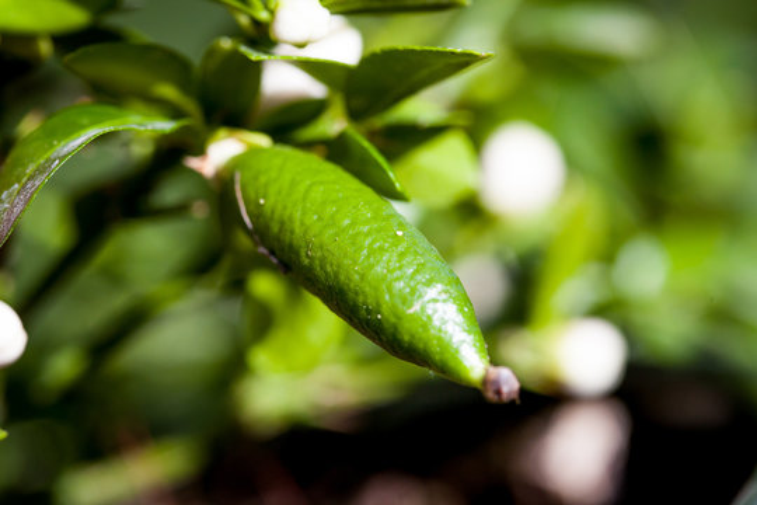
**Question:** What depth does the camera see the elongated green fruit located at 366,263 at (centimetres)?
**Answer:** Maybe 17.3 centimeters.

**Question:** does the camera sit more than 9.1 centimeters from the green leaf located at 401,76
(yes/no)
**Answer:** yes

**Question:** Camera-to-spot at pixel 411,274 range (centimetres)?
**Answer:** The camera is 17.2 centimeters from the spot at pixel 411,274.

